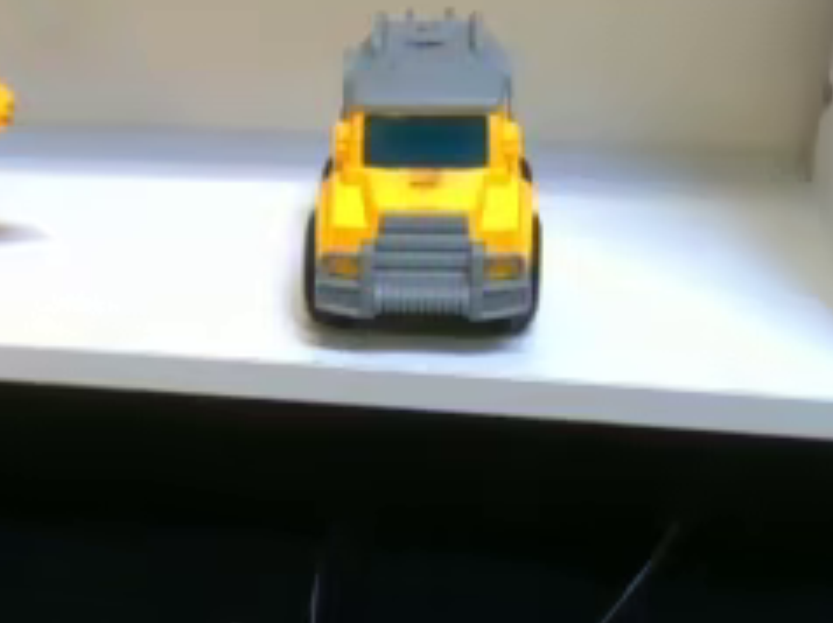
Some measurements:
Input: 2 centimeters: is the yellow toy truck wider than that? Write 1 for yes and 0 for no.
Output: 1
